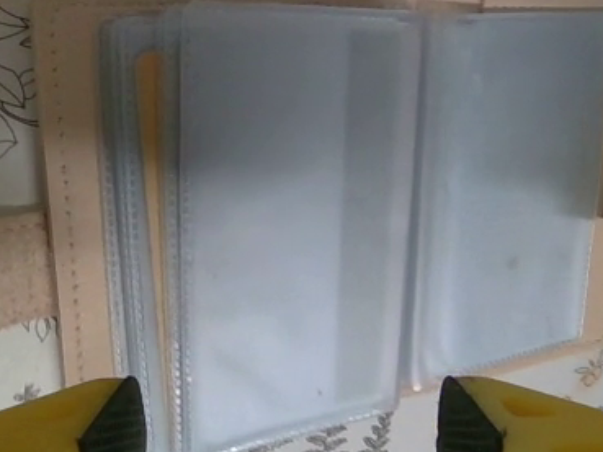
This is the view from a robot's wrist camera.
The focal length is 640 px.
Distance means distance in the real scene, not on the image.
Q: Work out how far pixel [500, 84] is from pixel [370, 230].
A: Approximately 5.1 centimeters.
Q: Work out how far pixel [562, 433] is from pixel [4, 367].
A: Approximately 10.2 centimeters.
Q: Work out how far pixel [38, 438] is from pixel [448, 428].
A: Approximately 5.5 centimeters.
